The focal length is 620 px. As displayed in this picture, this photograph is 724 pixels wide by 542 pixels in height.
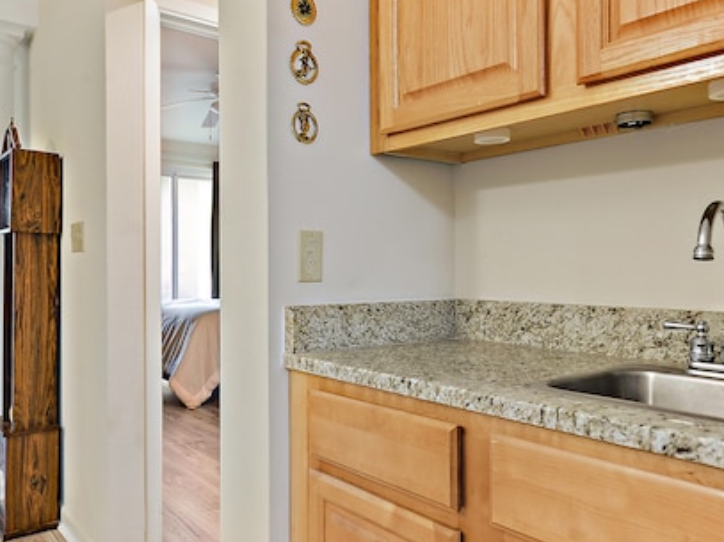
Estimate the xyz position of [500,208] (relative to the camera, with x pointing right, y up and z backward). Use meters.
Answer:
(0.37, 0.17, -1.68)

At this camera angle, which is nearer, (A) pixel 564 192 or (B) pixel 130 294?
(A) pixel 564 192

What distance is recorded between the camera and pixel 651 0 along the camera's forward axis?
104 centimetres

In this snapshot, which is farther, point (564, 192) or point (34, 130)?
point (34, 130)

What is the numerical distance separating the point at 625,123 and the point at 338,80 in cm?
66

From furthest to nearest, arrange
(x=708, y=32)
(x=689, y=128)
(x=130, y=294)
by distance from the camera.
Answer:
(x=130, y=294), (x=689, y=128), (x=708, y=32)

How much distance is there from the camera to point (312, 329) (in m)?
1.44

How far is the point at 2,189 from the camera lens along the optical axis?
262cm

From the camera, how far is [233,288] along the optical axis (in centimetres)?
151

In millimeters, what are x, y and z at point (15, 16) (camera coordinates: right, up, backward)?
(-1647, 1208, -2946)

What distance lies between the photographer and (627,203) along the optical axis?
4.67 feet

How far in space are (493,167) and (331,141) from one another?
470 millimetres

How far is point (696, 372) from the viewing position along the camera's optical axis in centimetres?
119

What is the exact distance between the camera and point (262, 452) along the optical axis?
4.67 feet

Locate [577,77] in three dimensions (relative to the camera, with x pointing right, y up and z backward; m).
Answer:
(0.40, 0.36, -1.16)

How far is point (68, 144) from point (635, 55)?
2.26 metres

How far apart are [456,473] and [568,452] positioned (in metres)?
0.22

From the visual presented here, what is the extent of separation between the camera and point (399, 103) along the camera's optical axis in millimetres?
1492

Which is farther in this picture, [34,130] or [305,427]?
[34,130]

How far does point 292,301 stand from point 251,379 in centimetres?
21

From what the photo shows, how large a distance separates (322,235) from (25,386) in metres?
1.80

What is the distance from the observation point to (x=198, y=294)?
26.7 ft

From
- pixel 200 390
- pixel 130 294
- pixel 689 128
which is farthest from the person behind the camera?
pixel 200 390
